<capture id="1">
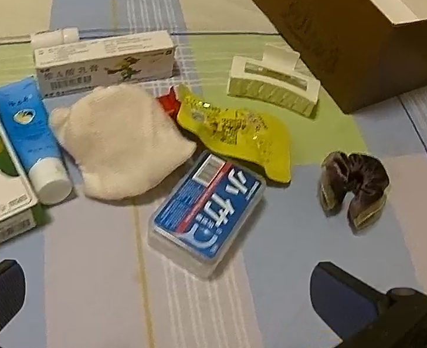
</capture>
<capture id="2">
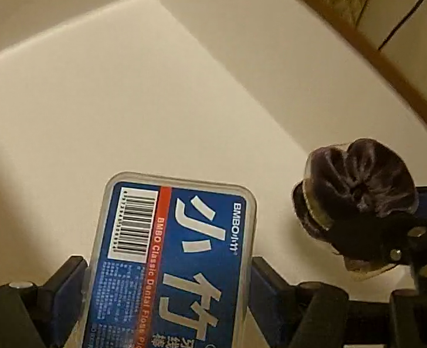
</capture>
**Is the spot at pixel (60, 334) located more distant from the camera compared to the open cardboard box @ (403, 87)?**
No

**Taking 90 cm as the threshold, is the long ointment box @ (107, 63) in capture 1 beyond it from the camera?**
No

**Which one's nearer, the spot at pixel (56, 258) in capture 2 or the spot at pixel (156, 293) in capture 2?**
spot at pixel (156, 293) in capture 2

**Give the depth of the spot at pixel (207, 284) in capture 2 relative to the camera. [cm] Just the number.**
13.6

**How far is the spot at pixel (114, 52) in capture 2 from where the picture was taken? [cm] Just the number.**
34.0

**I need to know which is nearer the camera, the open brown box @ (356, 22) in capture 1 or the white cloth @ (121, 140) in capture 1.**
white cloth

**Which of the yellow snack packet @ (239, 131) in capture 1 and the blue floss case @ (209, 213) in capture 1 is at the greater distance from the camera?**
yellow snack packet

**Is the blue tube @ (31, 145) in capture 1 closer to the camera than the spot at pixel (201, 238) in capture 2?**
No

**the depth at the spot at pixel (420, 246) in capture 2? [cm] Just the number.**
14.3

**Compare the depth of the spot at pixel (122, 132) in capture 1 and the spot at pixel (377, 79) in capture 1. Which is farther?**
spot at pixel (377, 79) in capture 1

